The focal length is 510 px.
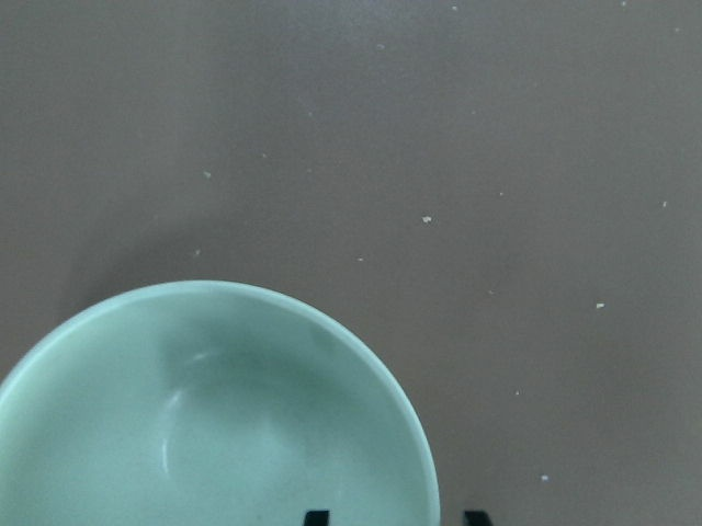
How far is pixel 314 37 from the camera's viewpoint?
7.97 inches

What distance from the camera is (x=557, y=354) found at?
0.663 feet

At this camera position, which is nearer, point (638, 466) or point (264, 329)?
point (264, 329)

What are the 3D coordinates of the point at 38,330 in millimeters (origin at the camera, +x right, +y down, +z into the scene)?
(-122, 27, 196)

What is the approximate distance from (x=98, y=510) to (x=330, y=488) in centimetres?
8.4

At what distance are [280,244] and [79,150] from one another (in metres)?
0.087

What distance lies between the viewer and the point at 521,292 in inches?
7.96

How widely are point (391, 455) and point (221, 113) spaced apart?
0.471ft

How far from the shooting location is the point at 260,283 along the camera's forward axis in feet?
0.655

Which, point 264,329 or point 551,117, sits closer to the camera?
point 264,329

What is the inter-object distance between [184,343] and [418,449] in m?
0.088

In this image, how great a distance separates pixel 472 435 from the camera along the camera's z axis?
20.0 centimetres

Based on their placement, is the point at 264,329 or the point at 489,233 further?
the point at 489,233

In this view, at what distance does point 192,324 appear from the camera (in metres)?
0.167

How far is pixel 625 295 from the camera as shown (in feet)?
0.667

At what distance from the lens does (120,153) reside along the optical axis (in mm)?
199

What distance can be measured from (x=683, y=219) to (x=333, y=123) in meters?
0.147

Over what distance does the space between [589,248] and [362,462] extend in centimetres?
12.3

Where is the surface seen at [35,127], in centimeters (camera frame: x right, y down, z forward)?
(-12.4, -5.3, 19.8)

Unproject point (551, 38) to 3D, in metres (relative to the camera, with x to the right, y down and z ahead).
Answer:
(0.080, -0.090, 0.205)

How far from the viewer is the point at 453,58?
0.204 meters
